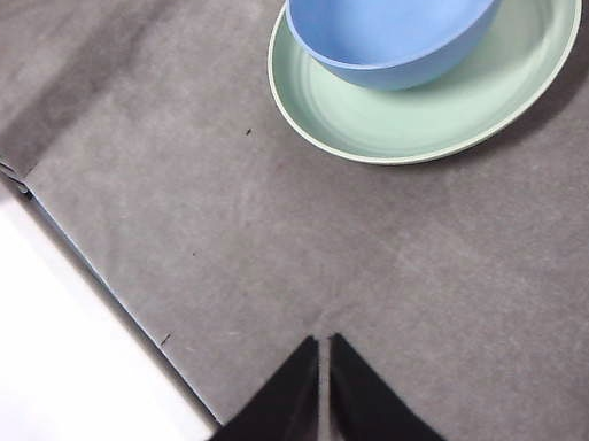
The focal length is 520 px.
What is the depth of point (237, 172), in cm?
37.0
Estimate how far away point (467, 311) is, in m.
0.281
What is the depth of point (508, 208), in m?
0.293
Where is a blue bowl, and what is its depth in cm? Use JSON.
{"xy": [394, 13], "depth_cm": 36.0}
